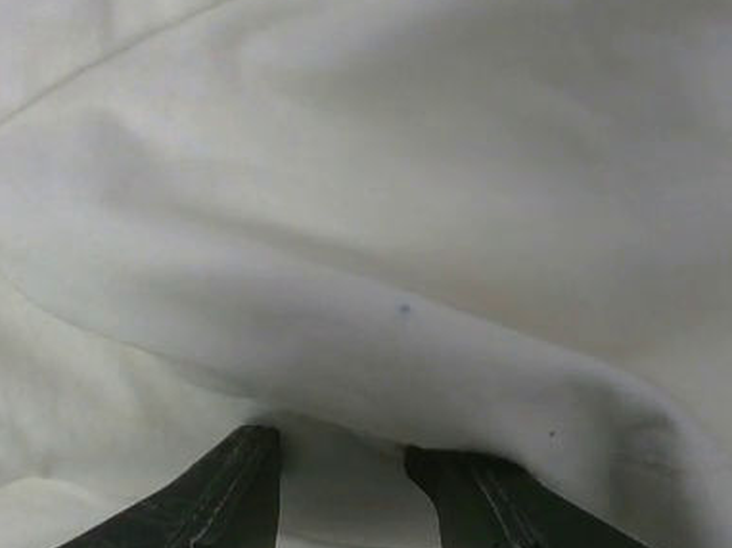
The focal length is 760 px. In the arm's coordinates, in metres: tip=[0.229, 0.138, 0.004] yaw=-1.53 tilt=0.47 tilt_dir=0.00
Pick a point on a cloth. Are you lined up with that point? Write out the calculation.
Cloth: at (575, 179)
Going straight down, the gripper lands at: (345, 433)
Error right in the image ≈ 0.037 m
Error up in the image ≈ 0.052 m
Image right, in the arm's axes = (cos(yaw), sin(yaw)) = (cos(-1.53), sin(-1.53)) = (0.041, -0.999)
Image up, in the arm's axes = (-sin(yaw), cos(yaw)) = (0.999, 0.041)
Move = error right * image right + error up * image up = 0.037 * (0.041, -0.999) + 0.052 * (0.999, 0.041) = (0.053, -0.035) m
Goal = tip + move = (0.229, 0.138) + (0.053, -0.035) = (0.282, 0.103) m
Length of the move = sqrt(0.053^2 + (-0.035)^2) = 0.064 m
Lined up (within 0.02 m)? 0.064 >= 0.02, so no
